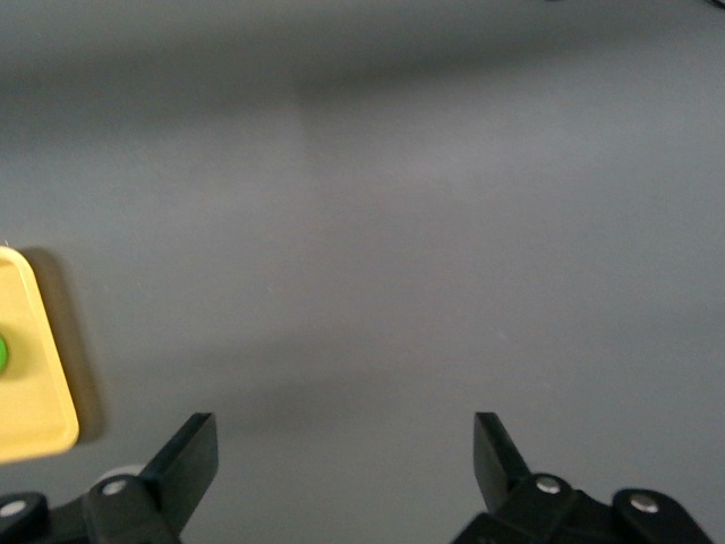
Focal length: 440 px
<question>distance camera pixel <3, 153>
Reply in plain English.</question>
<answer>From the look of it, pixel <3, 153> is 51.9 cm from the camera.</answer>
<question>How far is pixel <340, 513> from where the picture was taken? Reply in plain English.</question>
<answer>The distance between the lens and pixel <340, 513> is 57.7 cm.</answer>
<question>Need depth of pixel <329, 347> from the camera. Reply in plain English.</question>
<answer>Pixel <329, 347> has a depth from the camera of 54.4 cm.</answer>
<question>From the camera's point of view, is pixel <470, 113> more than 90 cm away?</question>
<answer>Nope</answer>
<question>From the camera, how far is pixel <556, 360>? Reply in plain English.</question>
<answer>Pixel <556, 360> is at a depth of 53.9 cm.</answer>
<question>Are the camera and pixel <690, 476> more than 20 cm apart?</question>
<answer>Yep</answer>
